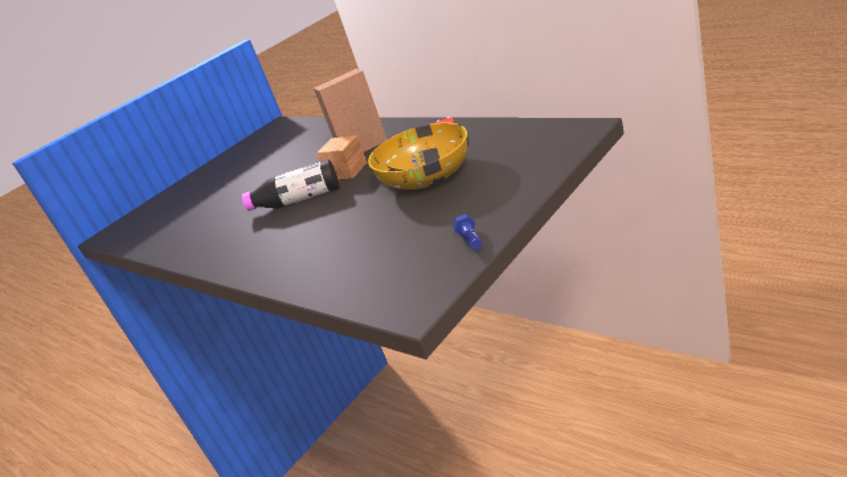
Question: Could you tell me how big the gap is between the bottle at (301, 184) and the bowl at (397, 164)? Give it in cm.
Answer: 7.4

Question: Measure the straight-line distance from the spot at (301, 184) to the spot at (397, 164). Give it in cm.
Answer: 16.0

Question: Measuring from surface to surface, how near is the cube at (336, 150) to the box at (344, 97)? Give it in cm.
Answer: 1.5

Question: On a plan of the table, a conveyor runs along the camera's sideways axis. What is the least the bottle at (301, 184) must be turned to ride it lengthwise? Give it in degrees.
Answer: 6

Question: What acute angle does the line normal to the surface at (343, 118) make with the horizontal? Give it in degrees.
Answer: 0

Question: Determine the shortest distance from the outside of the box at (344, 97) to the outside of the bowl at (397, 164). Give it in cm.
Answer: 12.8

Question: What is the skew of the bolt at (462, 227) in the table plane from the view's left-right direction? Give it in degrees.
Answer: 77

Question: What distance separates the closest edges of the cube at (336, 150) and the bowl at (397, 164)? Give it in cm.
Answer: 6.8

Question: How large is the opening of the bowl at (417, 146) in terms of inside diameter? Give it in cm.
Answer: 15.3

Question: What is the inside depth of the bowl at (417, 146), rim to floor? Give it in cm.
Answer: 5.0

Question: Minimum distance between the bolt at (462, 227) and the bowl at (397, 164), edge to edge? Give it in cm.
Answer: 12.5

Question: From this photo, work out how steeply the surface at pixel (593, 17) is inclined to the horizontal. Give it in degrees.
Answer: 90

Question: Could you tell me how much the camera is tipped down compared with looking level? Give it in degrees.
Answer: 29

